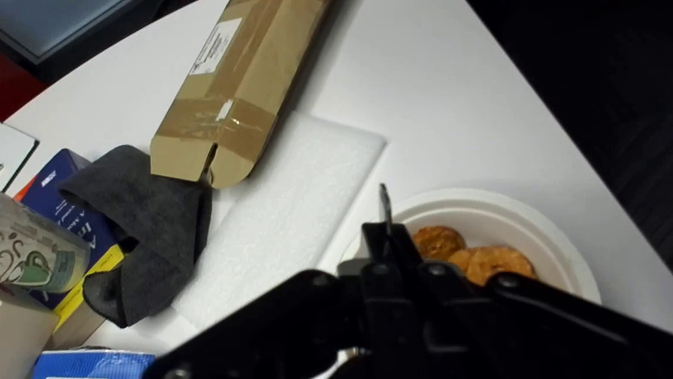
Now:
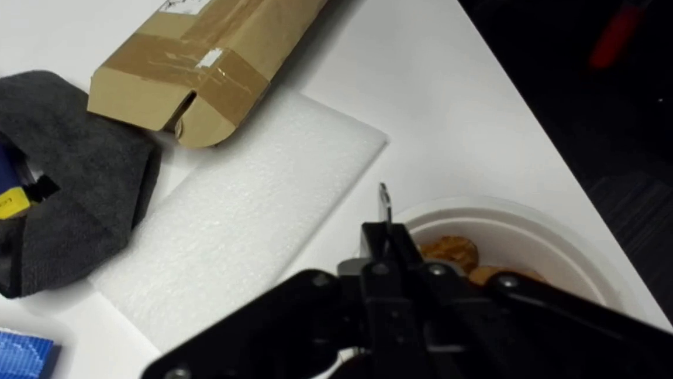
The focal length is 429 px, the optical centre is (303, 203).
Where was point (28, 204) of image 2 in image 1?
[122, 256]
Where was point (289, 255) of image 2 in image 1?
[309, 264]
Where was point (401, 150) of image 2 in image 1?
[401, 147]
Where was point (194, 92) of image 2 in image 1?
[216, 144]
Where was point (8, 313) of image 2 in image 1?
[128, 338]
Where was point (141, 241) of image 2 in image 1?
[202, 270]
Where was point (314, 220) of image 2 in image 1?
[328, 229]
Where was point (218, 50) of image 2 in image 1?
[230, 101]
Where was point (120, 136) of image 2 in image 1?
[175, 190]
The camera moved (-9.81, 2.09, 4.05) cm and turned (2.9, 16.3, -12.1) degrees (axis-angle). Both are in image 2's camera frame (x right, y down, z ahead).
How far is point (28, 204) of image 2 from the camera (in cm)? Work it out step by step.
Same point in image 1: (122, 256)
Lens distortion: small
Without the rotation = (122, 256) rotated by (-2.9, -16.3, 12.1) degrees = (-59, 229)
Disparity in x = -59 - 28 = -87 px
Pixels from centre = -59 - 303 = -362 px
Depth = (focal length · move right - pixels from centre · move ahead) / disparity = (429 · (-9.81) - (-362) · 4.05) / (-87) = (-4208.49 - (-1466.1)) / (-87) = -2742.39 / (-87) = 31.5 cm
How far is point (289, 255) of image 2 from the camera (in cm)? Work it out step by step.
Same point in image 1: (309, 264)
Lens distortion: small
Without the rotation = (309, 264) rotated by (-2.9, -16.3, 12.1) degrees = (168, 276)
Disparity in x = 168 - 289 = -121 px
Pixels from centre = 168 - 303 = -135 px
Depth = (focal length · move right - pixels from centre · move ahead) / disparity = (429 · (-9.81) - (-135) · 4.05) / (-121) = (-4208.49 - (-546.75)) / (-121) = -3661.74 / (-121) = 30.3 cm
